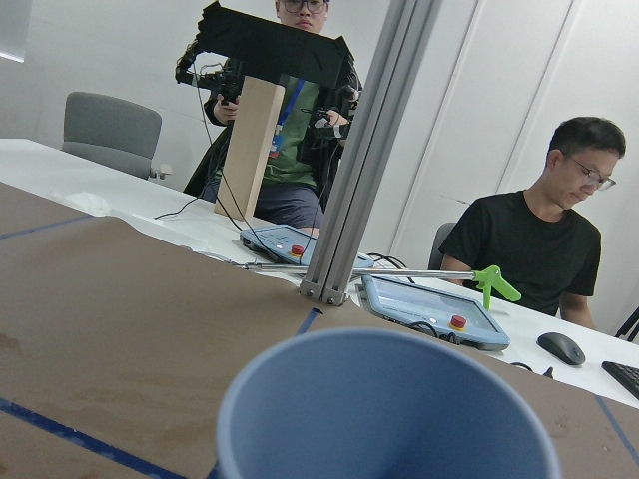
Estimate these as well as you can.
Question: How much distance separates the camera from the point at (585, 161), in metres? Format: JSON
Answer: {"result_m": 1.364}

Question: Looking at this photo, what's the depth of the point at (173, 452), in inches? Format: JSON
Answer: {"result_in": 13.0}

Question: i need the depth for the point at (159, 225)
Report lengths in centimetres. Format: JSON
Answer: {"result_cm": 108.0}

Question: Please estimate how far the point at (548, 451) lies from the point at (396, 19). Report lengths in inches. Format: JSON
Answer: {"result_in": 21.4}

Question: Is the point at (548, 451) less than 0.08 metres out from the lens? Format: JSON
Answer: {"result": false}

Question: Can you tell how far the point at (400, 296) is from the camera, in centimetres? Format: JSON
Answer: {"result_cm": 101.0}

